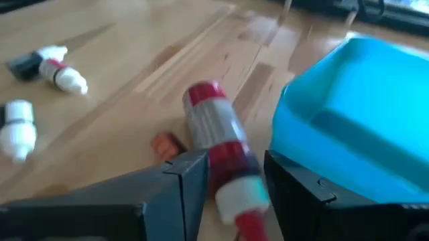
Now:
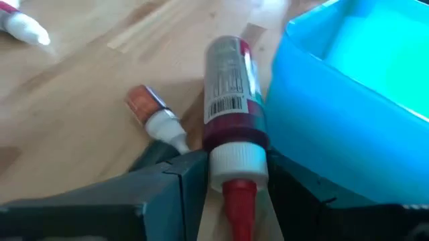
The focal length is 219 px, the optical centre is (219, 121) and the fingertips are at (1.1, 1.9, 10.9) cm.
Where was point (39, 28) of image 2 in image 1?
[81, 79]
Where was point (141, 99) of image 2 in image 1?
[165, 144]
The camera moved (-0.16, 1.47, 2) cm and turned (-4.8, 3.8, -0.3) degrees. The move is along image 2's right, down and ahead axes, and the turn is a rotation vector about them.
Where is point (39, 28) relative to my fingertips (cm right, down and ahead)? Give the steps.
Match in image 1: (81, 79)
Lens distortion: small
Corrected for the turn = (81, 79) rotated by (4.8, -3.8, 0.3) degrees = (57, 56)
Disparity in y = 56 − 28 = 28 px
Pixels from centre = 56 − 121 = -65 px
Depth = (focal length × move down − pixels from centre × move ahead) ÷ disparity = (219 × 1.47 − (-65) × 2) ÷ 28 = (321.93 − (-130)) ÷ 28 = 451.93 ÷ 28 = 16.1 cm
Right of the camera ≈ -13.4 cm
Down from the camera ≈ -6.9 cm
From the fingertips = (right, down, depth) − fingertips = (-13.4, -6.9, 16.1) − (1.1, 1.9, 10.9) = (-14.5, -8.8, 5.2) cm
Is that point where the fingertips would close? no
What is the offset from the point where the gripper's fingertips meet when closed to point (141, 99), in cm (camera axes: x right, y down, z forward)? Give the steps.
Match in image 1: (165, 144)
Lens distortion: small
Corrected for the turn = (165, 144) rotated by (4.8, -3.8, 0.3) degrees = (150, 125)
Disparity in y = 125 − 99 = 26 px
Pixels from centre = 125 − 121 = 4 px
Depth = (focal length × move down − pixels from centre × move ahead) ÷ disparity = (219 × 1.47 − 4 × 2) ÷ 26 = (321.93 − 8) ÷ 26 = 313.93 ÷ 26 = 12.1 cm
Right of the camera = (x − centre x) × depth ÷ focal length = (141 − 219) × 12.1 ÷ 219 = -4.3 cm
Down from the camera = (y − centre y) × depth ÷ focal length = (99 − 121) × 12.1 ÷ 219 = -1.2 cm
From the fingertips = (right, down, depth) − fingertips = (-4.3, -1.2, 12.1) − (1.1, 1.9, 10.9) = (-5.4, -3.1, 1.2) cm
Is that point where the fingertips would close? no
